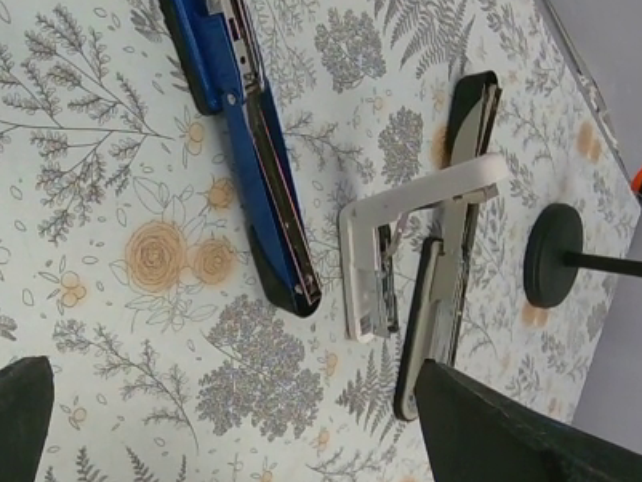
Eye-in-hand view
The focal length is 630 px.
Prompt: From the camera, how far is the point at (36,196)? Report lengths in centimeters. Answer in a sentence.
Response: The distance between the lens and the point at (36,196) is 27.9 centimeters.

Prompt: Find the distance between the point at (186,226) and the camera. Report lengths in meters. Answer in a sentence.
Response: The point at (186,226) is at a depth of 0.347 meters.

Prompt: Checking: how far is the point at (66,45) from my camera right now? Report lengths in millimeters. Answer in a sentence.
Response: The point at (66,45) has a depth from the camera of 283 millimeters.

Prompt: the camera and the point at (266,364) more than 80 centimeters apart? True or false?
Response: false

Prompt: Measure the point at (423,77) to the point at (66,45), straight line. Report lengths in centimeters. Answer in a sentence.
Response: Measured in 3D, the distance from the point at (423,77) to the point at (66,45) is 29.1 centimeters.

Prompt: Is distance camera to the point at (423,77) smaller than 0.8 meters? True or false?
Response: true

